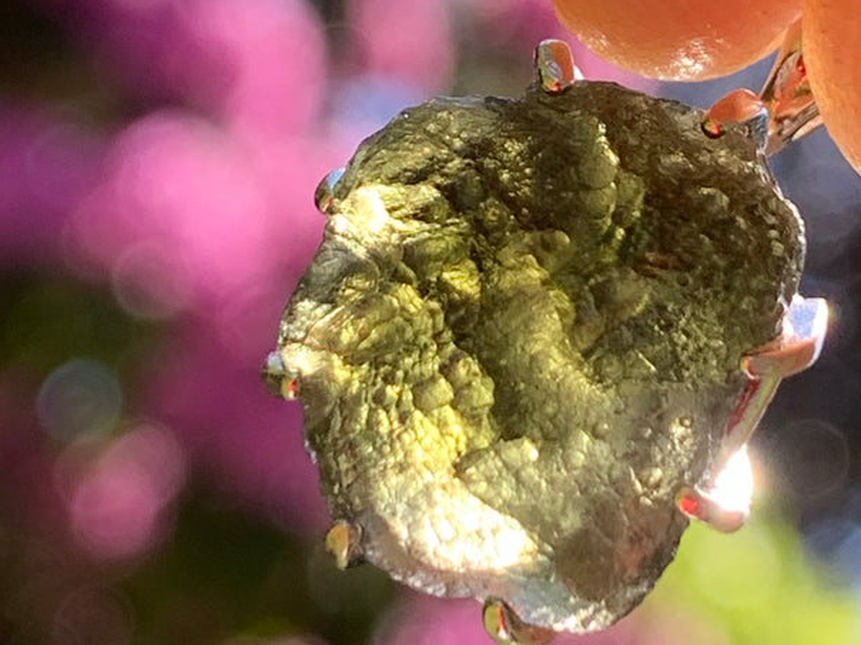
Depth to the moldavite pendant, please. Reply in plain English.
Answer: 60 mm.
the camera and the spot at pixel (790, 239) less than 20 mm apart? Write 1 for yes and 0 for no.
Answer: 0
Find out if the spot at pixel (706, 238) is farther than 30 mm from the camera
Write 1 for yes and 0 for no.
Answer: 1
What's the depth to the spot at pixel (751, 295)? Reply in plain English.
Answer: Maybe 59 mm.
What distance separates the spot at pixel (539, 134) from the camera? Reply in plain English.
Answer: I'd estimate 61 mm.
